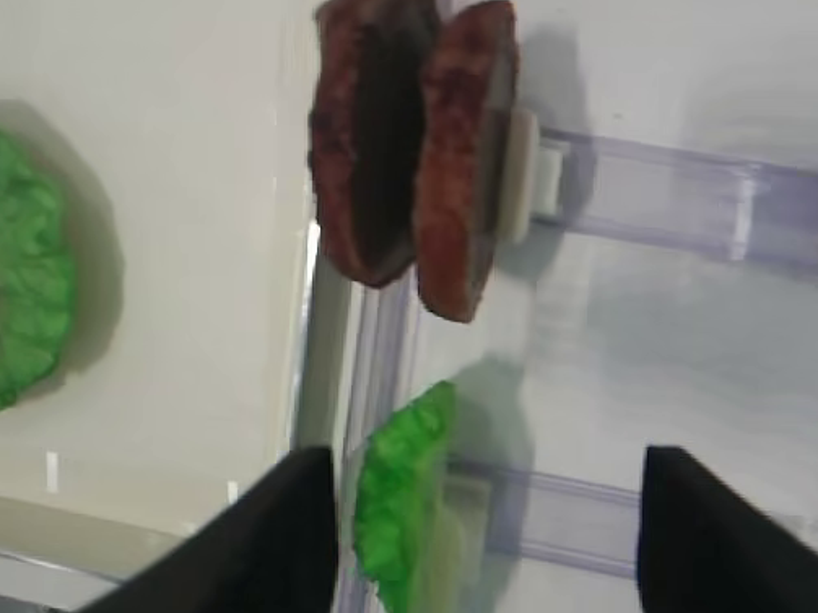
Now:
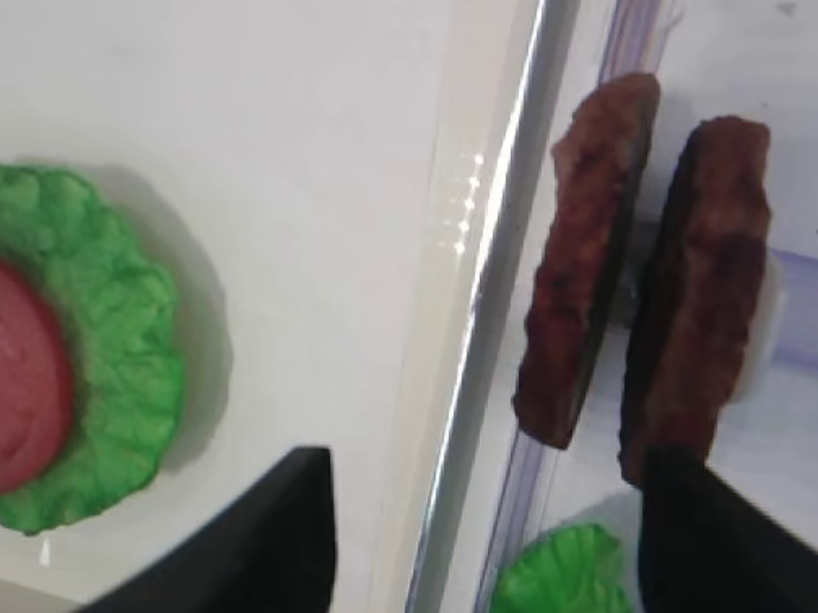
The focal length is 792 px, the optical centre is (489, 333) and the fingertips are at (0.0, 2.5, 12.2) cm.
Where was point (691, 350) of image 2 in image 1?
[433, 167]
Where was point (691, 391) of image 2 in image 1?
[439, 201]
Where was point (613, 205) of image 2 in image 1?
[357, 51]
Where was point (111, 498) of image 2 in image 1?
[20, 387]
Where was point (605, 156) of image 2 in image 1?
[350, 14]
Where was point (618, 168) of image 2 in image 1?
[360, 21]
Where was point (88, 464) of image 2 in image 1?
[0, 360]
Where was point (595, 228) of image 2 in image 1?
[343, 70]
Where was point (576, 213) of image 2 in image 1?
[329, 61]
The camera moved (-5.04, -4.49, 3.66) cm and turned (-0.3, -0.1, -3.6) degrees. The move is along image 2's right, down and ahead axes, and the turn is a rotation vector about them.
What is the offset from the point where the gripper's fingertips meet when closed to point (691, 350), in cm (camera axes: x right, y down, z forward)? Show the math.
In image 1: (433, 167)
Lens distortion: small
With the camera's turn undone = (433, 167) rotated by (0.3, 0.1, 3.6) degrees = (445, 160)
Disparity in x = 445 - 691 = -246 px
Pixels from centre = 445 - 489 = -44 px
Depth = (focal length * move right - pixels from centre * move ahead) / disparity = (792 * (-5.04) - (-44) * 3.66) / (-246) = (-3991.68 - (-161.04)) / (-246) = -3830.64 / (-246) = 15.6 cm
Right of the camera = (x - centre x) * depth / focal length = (691 - 489) * 15.6 / 792 = 4.0 cm
Down from the camera = (y - centre y) * depth / focal length = (350 - 333) * 15.6 / 792 = 0.3 cm
Offset = (right, down, depth) - fingertips = (4.0, 0.3, 15.6) - (0.0, 2.5, 12.2) = (4.0, -2.2, 3.4) cm
Would closing now pinch that exact spot? no
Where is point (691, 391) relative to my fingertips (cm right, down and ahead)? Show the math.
In image 1: (439, 201)
Lens distortion: small
With the camera's turn undone = (439, 201) rotated by (0.3, 0.1, 3.6) degrees = (449, 194)
Disparity in x = 449 - 691 = -242 px
Pixels from centre = 449 - 489 = -40 px
Depth = (focal length * move right - pixels from centre * move ahead) / disparity = (792 * (-5.04) - (-40) * 3.66) / (-242) = (-3991.68 - (-146.4)) / (-242) = -3845.28 / (-242) = 15.9 cm
Right of the camera = (x - centre x) * depth / focal length = (691 - 489) * 15.9 / 792 = 4.1 cm
Down from the camera = (y - centre y) * depth / focal length = (391 - 333) * 15.9 / 792 = 1.2 cm
Offset = (right, down, depth) - fingertips = (4.1, 1.2, 15.9) - (0.0, 2.5, 12.2) = (4.1, -1.3, 3.7) cm
Would closing now pinch that exact spot? no
